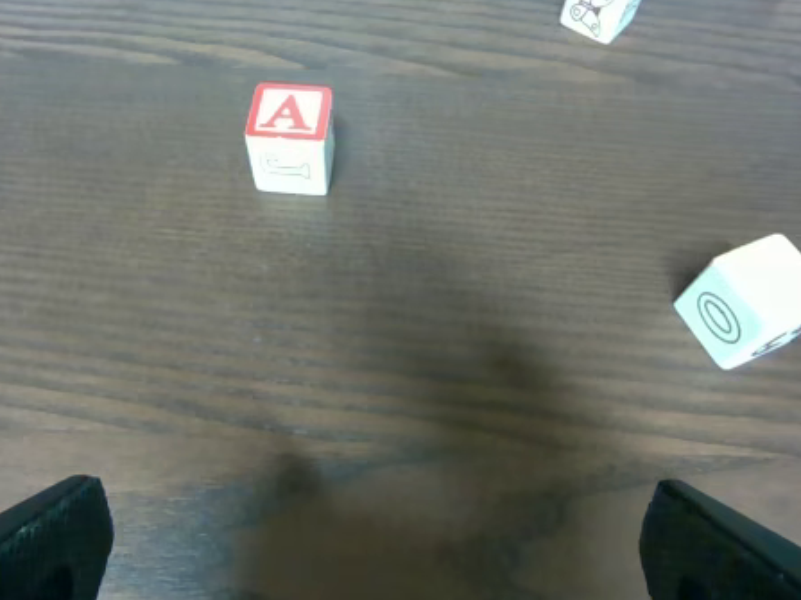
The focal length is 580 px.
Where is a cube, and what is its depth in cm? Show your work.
Pixel: (601, 6)
Edges: (561, 11), (635, 11)
Span in the image = 635 - 561 = 74 px
Real span ≈ 3.5 cm
Distance = focal length × real span / span in the image = 580 × 3.5 / 74 = 27.4 cm
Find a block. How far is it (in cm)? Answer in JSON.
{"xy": [758, 296], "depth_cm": 18.3}
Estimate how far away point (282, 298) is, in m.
0.214
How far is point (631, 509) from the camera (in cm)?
17.9
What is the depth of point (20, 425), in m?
0.188
